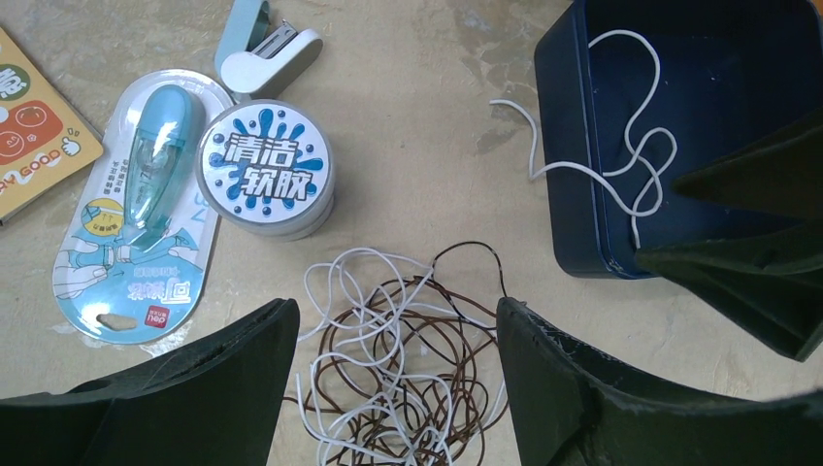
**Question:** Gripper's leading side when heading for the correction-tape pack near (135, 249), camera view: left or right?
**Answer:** left

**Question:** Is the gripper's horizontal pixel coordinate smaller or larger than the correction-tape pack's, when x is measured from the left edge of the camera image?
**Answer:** larger

